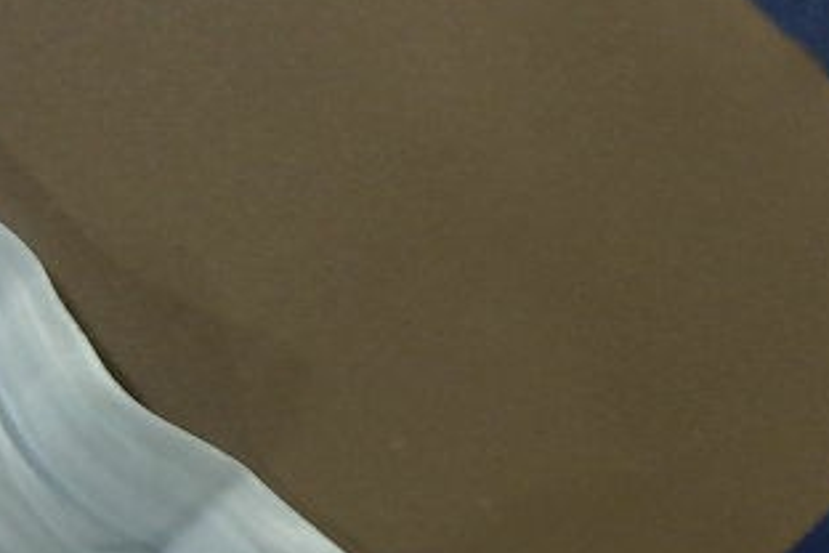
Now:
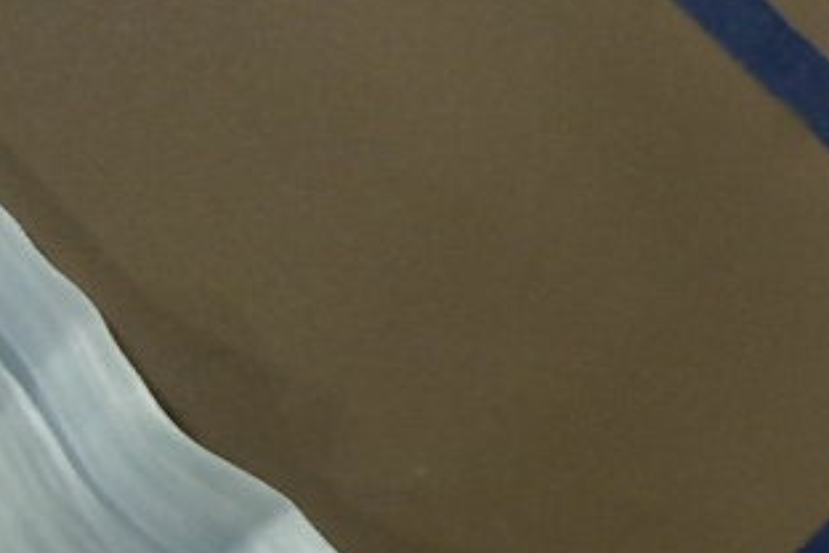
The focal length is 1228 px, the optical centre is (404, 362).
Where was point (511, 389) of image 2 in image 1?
[495, 353]
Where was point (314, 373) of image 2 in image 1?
[280, 335]
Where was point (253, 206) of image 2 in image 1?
[215, 151]
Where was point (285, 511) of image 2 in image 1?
[242, 479]
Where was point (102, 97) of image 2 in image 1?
[50, 30]
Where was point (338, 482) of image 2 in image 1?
[306, 454]
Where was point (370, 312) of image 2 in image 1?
[342, 268]
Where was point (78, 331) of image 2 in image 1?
[18, 284]
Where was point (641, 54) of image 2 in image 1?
out of view
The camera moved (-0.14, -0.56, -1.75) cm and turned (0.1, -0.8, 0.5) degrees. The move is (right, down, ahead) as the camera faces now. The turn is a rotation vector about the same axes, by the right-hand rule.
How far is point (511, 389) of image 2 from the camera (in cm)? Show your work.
In image 1: (495, 353)
Lens distortion: small
Corrected for the turn = (495, 353) rotated by (-0.1, 0.8, -0.5) degrees = (512, 354)
Disparity in y = 354 - 389 = -35 px
Pixels from centre = 354 - 362 = -8 px
Depth = (focal length * move down - pixels from centre * move ahead) / disparity = (1228 * (-0.56) - (-8) * (-1.75)) / (-35) = (-687.68 - 14) / (-35) = -701.68 / (-35) = 20.0 cm
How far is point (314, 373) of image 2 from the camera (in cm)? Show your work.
In image 1: (280, 335)
Lens distortion: small
Corrected for the turn = (280, 335) rotated by (-0.1, 0.8, -0.5) degrees = (297, 338)
Disparity in y = 338 - 373 = -35 px
Pixels from centre = 338 - 362 = -24 px
Depth = (focal length * move down - pixels from centre * move ahead) / disparity = (1228 * (-0.56) - (-24) * (-1.75)) / (-35) = (-687.68 - 42) / (-35) = -729.68 / (-35) = 20.8 cm
